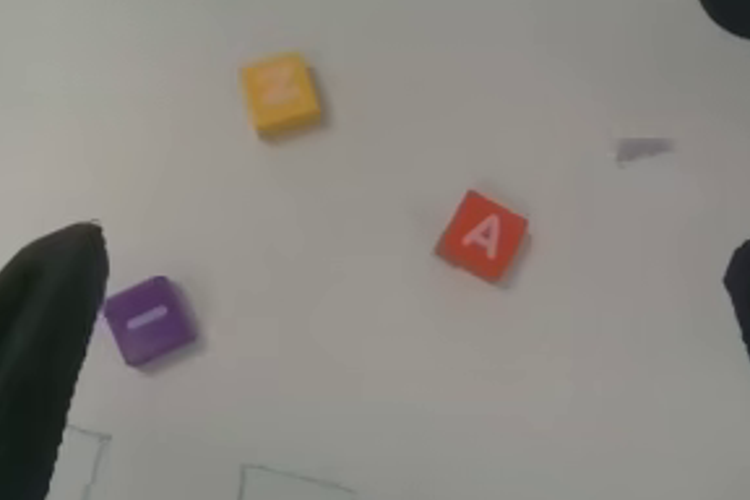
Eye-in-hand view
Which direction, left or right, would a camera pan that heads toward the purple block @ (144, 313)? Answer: left
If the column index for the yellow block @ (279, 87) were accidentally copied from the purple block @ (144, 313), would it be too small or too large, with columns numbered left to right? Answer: too small
